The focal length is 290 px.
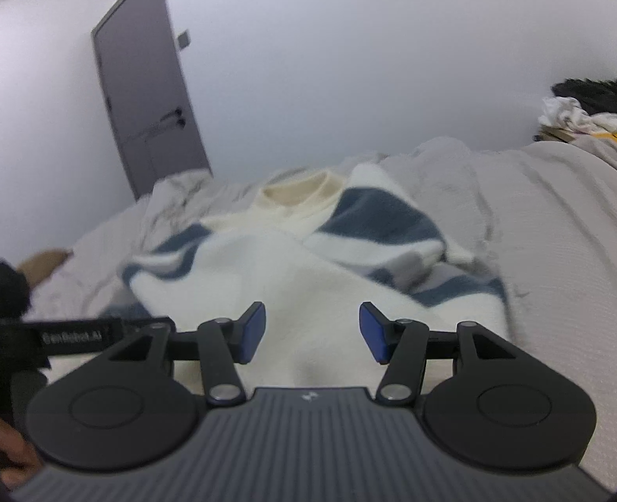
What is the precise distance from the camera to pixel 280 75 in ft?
3.608

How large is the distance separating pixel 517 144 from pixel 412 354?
1.122m

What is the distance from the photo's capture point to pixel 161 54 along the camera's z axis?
1.266m

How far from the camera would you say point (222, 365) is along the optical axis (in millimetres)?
70

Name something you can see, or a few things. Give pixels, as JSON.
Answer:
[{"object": "white knit", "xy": [307, 271]}]

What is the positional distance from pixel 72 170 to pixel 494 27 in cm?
250.9

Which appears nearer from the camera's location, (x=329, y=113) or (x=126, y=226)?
(x=126, y=226)

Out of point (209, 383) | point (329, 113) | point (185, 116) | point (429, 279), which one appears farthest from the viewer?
point (185, 116)

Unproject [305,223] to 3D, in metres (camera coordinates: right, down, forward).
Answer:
(-0.004, -0.038, 0.405)

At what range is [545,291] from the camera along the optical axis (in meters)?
0.183

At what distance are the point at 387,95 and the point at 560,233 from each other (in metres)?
0.923

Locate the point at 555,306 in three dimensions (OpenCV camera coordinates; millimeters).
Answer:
(191, 44, 165)

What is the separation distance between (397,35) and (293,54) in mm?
434

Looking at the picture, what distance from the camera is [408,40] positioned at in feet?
2.669

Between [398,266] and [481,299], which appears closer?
[481,299]

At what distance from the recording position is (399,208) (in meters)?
0.315

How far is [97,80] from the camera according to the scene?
157.0cm

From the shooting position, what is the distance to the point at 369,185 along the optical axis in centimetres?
34.5
